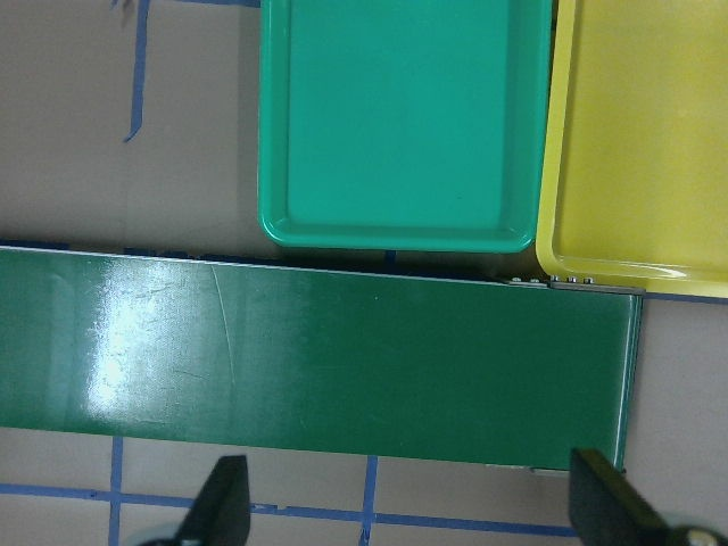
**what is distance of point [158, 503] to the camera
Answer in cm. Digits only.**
51.5

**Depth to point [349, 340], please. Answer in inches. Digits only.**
17.1

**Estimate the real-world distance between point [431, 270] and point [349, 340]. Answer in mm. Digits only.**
115

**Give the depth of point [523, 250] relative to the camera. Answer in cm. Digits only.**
49.7

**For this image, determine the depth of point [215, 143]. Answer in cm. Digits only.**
49.1

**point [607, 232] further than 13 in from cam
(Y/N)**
Y

